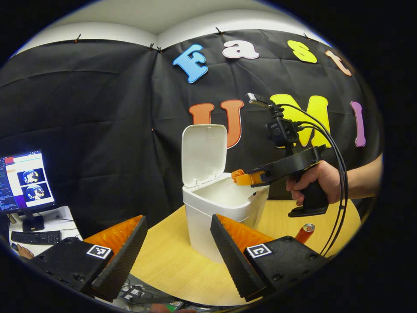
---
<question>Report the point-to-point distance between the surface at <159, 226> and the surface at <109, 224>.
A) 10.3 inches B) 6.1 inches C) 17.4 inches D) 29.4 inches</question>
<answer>C)</answer>
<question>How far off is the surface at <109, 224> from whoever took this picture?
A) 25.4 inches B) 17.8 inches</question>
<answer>A)</answer>
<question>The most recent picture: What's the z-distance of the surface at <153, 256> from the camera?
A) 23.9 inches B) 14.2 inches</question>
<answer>B)</answer>
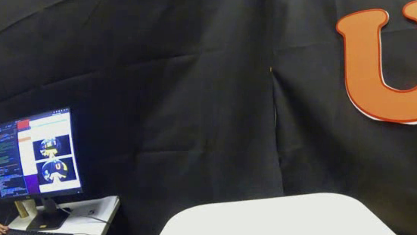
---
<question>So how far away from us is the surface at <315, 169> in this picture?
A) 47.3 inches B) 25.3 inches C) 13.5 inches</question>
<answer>B)</answer>
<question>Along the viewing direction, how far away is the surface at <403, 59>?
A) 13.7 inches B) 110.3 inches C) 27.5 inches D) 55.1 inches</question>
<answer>A)</answer>
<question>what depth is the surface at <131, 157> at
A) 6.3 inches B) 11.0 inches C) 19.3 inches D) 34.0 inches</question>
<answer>D)</answer>
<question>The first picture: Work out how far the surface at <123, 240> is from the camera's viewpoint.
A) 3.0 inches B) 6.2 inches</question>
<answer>A)</answer>
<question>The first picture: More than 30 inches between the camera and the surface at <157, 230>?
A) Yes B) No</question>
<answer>B)</answer>
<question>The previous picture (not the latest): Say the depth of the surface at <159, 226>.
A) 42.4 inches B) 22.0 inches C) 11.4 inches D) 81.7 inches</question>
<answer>B)</answer>
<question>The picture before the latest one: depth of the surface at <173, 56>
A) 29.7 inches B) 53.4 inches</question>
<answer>A)</answer>
